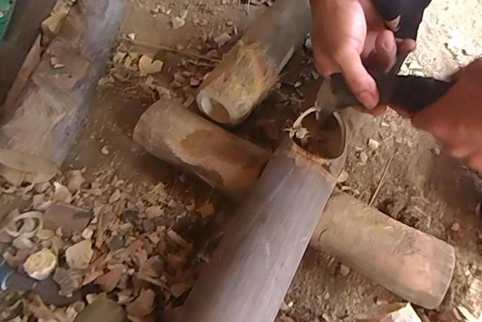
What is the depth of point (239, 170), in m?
0.367
